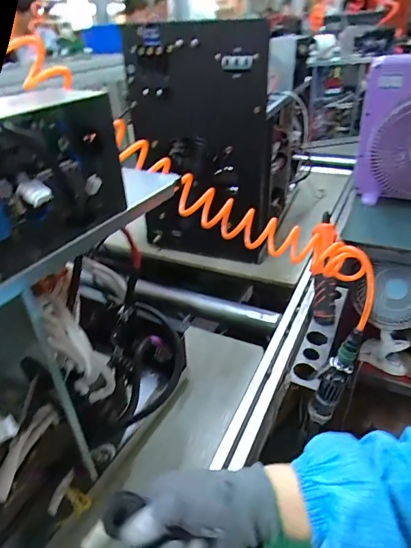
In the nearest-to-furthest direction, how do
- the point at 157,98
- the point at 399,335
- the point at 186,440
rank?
the point at 186,440
the point at 157,98
the point at 399,335

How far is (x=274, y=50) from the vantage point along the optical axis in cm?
73.1

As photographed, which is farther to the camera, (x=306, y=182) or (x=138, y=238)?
(x=306, y=182)

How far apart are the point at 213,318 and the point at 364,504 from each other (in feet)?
1.674

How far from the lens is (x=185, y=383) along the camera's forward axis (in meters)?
0.610

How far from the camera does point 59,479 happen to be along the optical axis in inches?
17.54

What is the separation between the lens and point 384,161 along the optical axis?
977 millimetres

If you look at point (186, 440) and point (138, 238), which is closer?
point (186, 440)

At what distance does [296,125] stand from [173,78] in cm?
32.1

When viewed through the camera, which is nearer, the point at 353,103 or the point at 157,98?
the point at 157,98

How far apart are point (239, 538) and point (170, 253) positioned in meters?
0.667

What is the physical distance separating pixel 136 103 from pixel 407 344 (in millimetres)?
923

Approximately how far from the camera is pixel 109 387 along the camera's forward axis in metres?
0.380

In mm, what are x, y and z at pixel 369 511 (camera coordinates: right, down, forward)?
(131, 189, 305)

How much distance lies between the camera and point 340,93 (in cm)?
140.9

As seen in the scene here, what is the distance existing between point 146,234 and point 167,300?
20.0 cm

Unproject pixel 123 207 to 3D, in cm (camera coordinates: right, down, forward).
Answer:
(-8.0, -6.5, 37.4)

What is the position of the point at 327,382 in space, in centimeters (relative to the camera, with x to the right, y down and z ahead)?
(19.8, 17.5, 62.0)

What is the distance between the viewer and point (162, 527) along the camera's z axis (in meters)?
0.316

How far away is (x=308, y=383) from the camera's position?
624 mm

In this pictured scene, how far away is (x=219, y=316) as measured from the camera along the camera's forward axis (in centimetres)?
78.9

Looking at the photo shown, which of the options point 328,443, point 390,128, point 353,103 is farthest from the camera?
point 353,103

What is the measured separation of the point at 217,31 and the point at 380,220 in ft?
2.094
